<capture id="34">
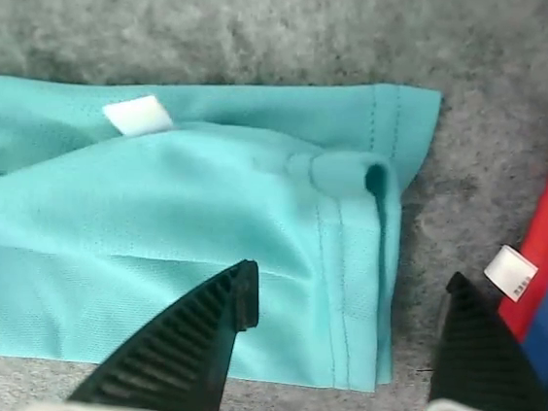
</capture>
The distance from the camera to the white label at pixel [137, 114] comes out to 131 mm.
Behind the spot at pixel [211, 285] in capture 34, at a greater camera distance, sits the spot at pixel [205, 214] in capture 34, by 27 mm.
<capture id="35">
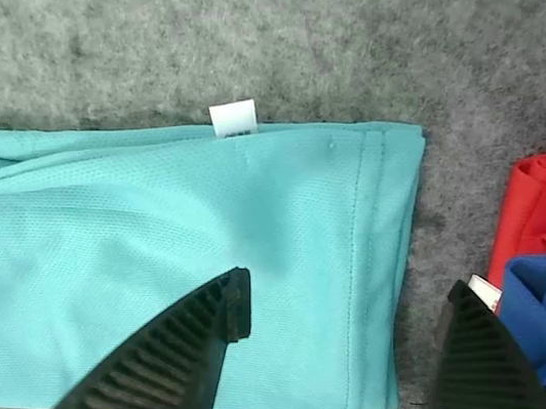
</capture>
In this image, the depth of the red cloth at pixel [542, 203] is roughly 157 mm.
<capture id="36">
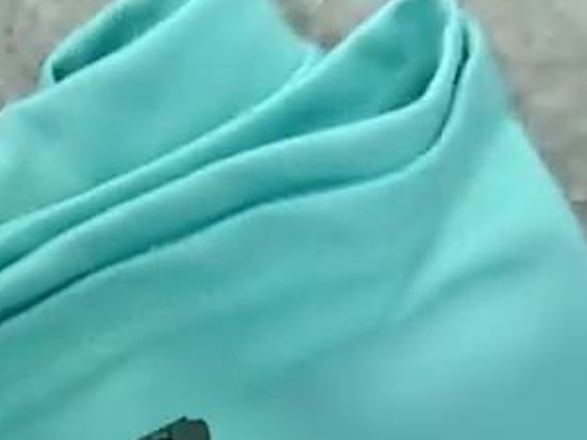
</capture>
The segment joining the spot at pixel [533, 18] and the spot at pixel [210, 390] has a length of 92 mm.
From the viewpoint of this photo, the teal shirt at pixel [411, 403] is 149 mm away.
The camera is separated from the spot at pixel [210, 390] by 144 mm.
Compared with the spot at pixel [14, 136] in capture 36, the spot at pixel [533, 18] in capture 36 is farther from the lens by 40 mm.
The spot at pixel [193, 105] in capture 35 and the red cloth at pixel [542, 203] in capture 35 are 126 mm apart.
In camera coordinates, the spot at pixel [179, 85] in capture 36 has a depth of 133 mm.
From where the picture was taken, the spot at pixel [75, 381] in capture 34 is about 241 mm away.
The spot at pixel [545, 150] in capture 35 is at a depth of 168 mm.
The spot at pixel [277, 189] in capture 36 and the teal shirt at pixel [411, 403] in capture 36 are 45 mm apart.
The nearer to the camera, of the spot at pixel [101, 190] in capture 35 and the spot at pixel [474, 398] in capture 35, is the spot at pixel [474, 398] in capture 35.
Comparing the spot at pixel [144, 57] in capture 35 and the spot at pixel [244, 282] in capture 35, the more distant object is the spot at pixel [144, 57] in capture 35.
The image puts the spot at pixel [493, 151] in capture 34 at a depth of 136 mm.
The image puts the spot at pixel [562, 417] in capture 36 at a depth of 152 mm.
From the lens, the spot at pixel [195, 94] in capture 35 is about 163 mm away.
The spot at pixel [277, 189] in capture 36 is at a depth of 135 mm.
